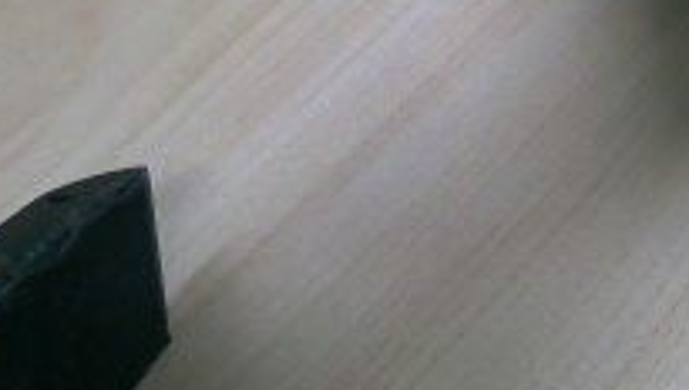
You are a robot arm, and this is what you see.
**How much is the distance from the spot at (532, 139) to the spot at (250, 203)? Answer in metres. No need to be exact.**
About 0.04 m

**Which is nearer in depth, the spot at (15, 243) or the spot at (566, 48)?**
The spot at (15, 243)

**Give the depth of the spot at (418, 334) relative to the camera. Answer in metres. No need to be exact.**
About 0.10 m

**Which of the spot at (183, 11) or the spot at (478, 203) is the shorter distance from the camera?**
The spot at (478, 203)

